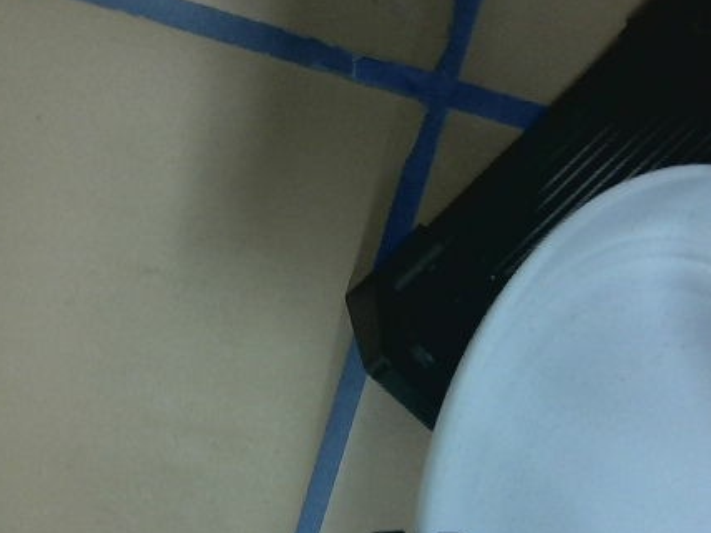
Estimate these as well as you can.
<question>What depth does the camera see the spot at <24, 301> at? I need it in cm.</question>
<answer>27.9</answer>
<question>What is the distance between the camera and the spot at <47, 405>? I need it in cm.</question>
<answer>29.0</answer>
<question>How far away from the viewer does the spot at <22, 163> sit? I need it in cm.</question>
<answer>26.7</answer>
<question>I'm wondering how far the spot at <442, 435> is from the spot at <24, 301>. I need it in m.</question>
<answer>0.174</answer>
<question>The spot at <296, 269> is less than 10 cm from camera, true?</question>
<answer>no</answer>
